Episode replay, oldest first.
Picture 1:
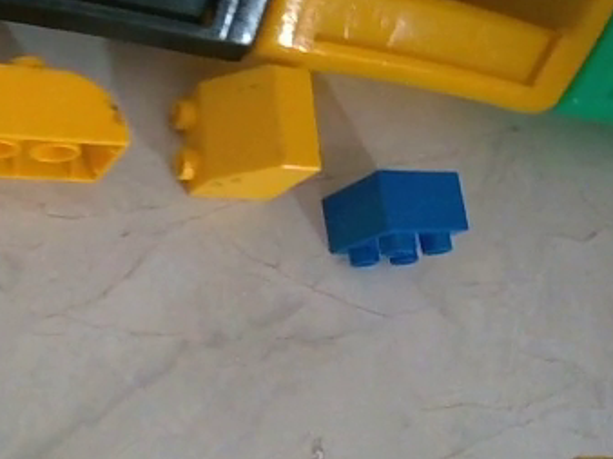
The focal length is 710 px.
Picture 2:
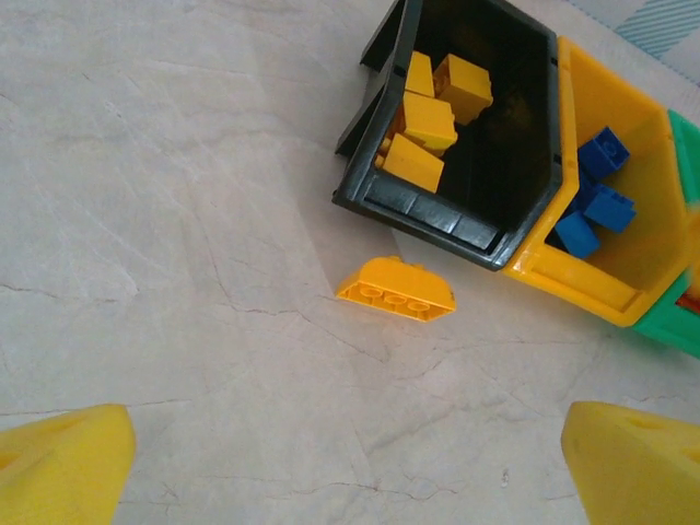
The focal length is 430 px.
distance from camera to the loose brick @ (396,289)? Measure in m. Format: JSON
{"result_m": 0.234}
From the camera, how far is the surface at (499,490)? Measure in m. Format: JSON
{"result_m": 0.255}
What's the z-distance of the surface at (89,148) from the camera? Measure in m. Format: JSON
{"result_m": 0.224}
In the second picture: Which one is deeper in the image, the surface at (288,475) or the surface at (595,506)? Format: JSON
{"result": "surface at (288,475)"}
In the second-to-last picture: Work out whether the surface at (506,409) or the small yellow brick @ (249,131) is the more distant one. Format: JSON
{"result": "surface at (506,409)"}
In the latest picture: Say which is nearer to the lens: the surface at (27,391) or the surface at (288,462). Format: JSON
{"result": "surface at (27,391)"}
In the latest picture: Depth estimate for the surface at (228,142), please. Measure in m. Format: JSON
{"result_m": 0.259}
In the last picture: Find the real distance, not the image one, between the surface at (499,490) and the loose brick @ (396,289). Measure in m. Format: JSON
{"result_m": 0.139}
